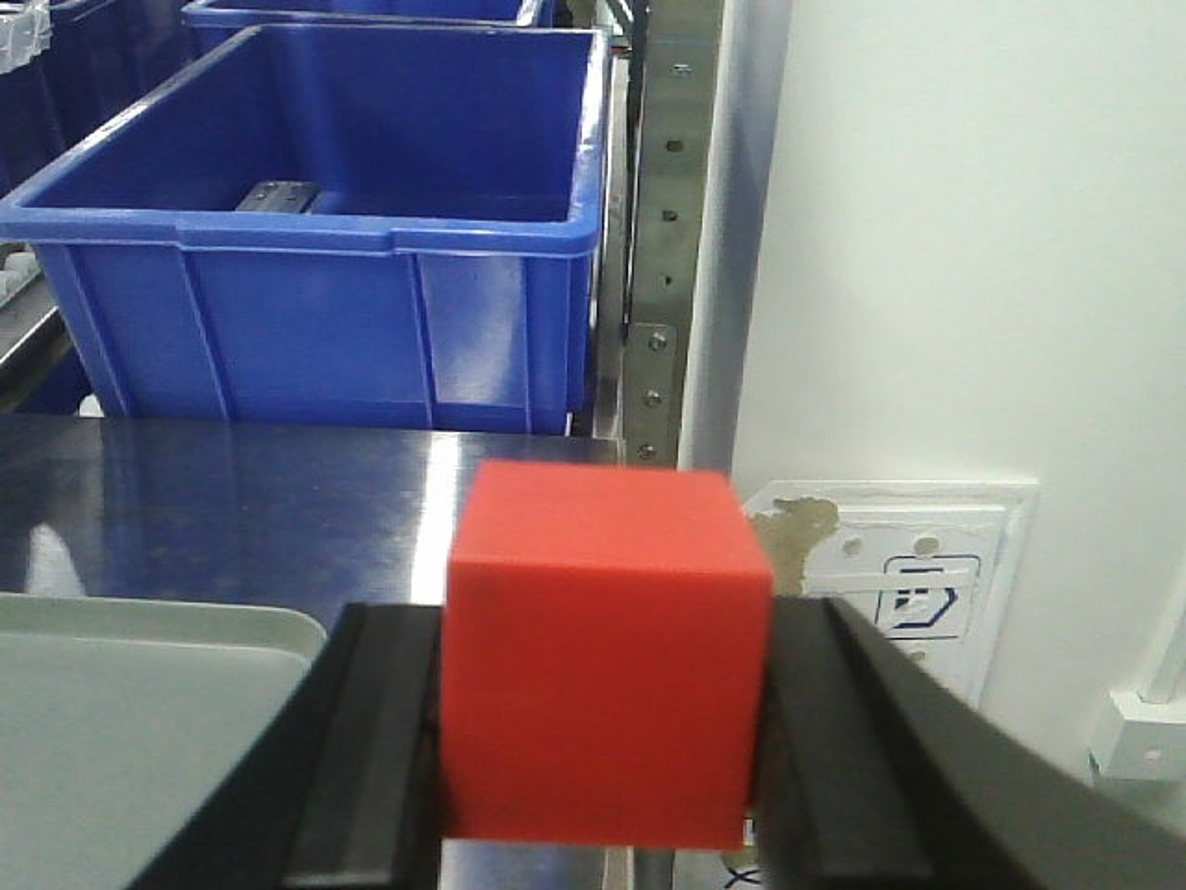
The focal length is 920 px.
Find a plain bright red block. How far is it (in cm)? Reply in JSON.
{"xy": [606, 607], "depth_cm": 8.9}
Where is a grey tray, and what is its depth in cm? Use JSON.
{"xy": [134, 699], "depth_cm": 37.7}
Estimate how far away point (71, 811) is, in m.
0.329
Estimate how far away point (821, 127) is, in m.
0.682
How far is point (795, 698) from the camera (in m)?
0.101
